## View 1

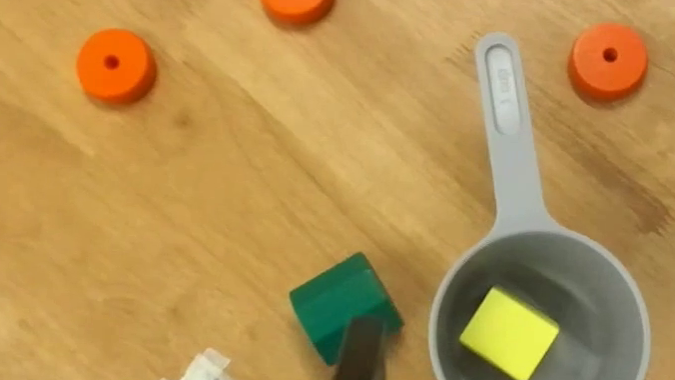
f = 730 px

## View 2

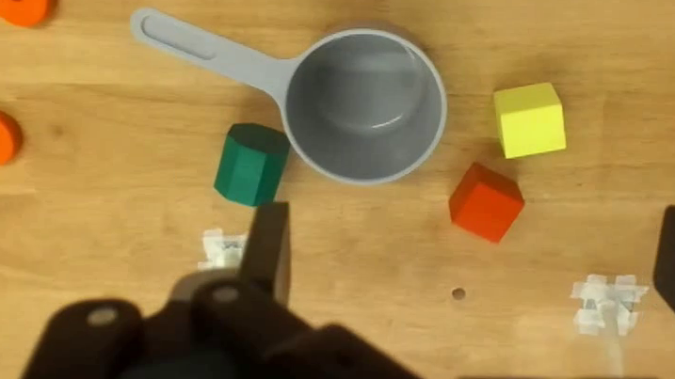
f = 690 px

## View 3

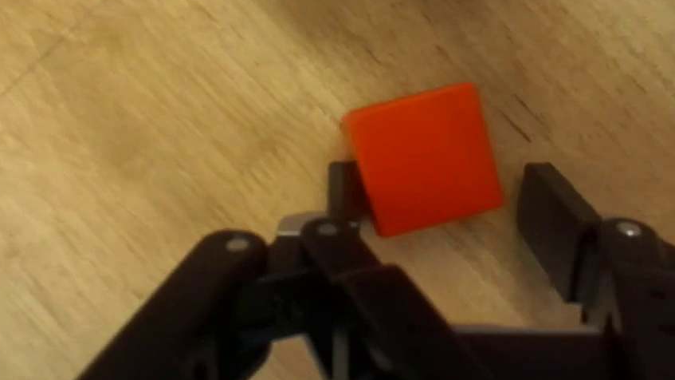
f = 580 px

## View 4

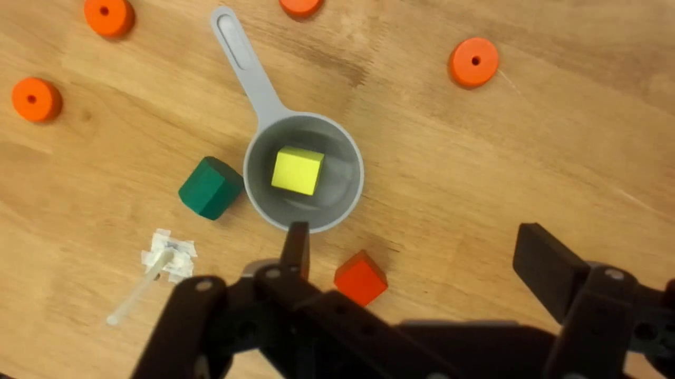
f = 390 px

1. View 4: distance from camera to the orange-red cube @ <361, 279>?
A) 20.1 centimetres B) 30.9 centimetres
B
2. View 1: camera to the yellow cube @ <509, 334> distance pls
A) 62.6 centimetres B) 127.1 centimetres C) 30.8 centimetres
C
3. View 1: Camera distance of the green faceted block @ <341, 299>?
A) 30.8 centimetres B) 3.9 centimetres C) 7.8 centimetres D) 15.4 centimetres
A
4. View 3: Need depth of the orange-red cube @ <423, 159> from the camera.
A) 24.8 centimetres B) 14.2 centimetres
B
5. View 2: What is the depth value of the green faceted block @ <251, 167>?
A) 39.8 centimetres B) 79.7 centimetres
A
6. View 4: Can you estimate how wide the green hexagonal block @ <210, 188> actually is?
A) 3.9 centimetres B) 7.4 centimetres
A
